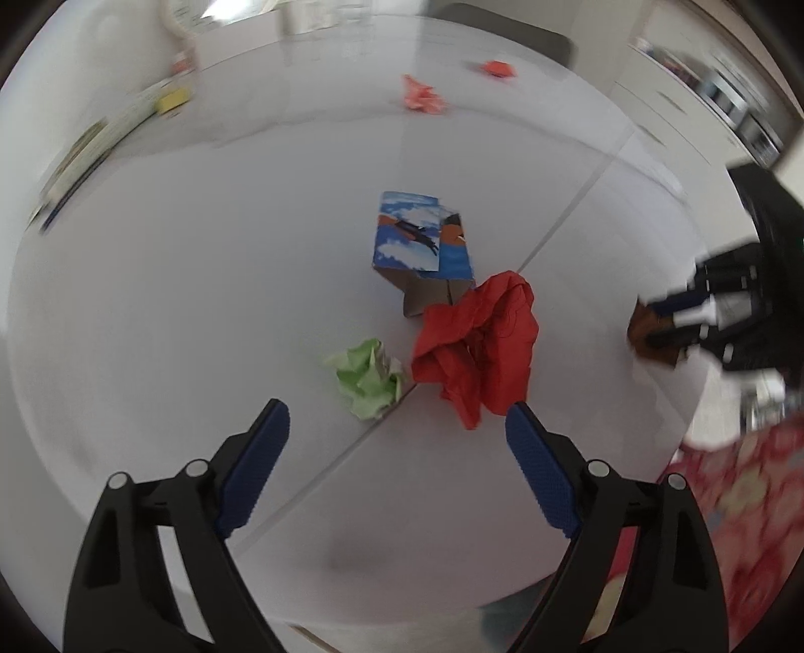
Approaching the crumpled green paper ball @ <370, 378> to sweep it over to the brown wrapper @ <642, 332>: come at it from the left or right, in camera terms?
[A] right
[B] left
B

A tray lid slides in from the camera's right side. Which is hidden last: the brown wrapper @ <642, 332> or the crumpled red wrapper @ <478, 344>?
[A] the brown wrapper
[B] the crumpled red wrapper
B

